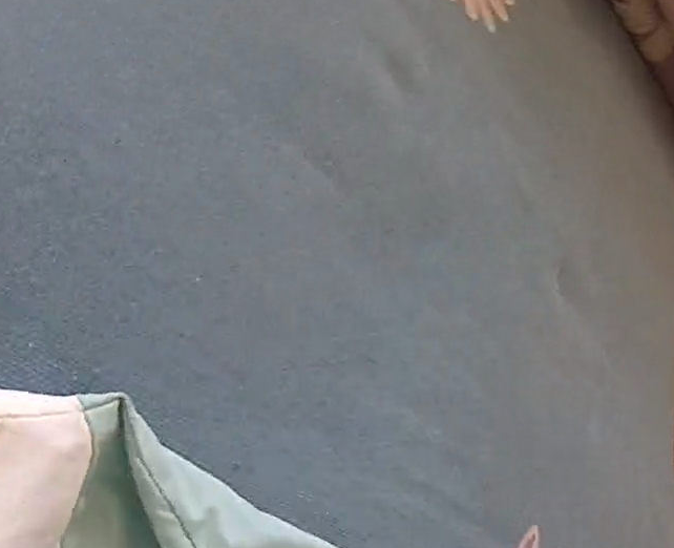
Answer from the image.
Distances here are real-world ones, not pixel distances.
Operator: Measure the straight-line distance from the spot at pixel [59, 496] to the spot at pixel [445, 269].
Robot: approx 20.4 cm
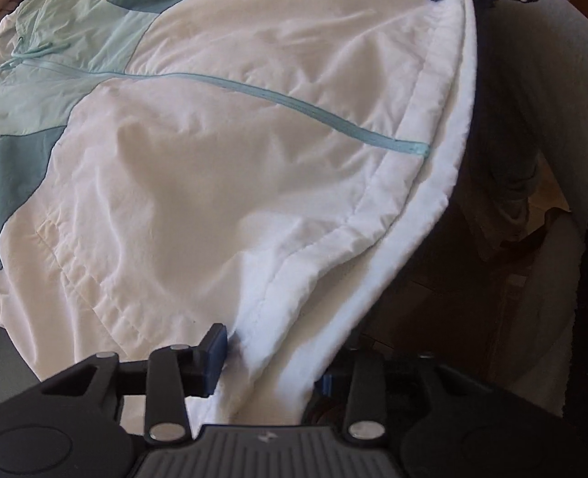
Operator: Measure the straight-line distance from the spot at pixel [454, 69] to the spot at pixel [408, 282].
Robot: approx 52.3 cm
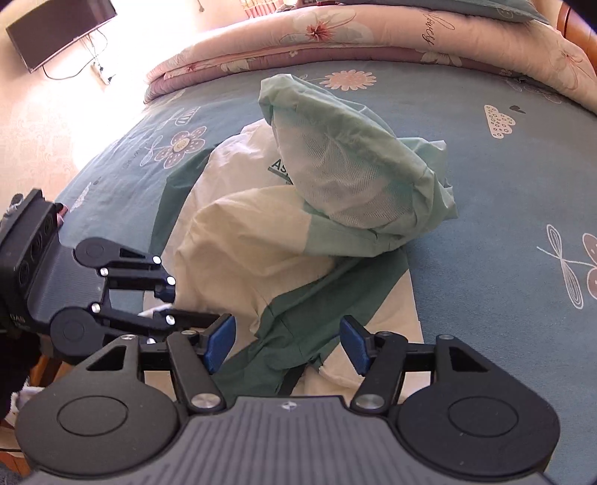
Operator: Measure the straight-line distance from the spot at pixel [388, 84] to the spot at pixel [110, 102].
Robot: approx 177.8 cm
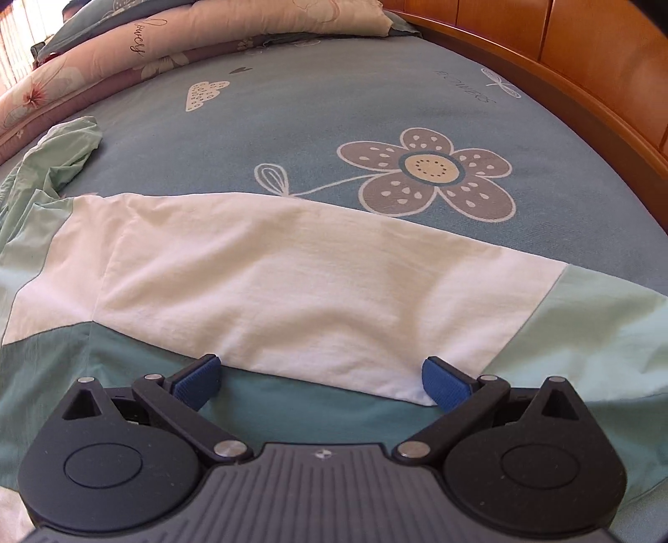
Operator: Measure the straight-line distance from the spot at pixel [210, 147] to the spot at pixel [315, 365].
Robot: approx 25.9 cm
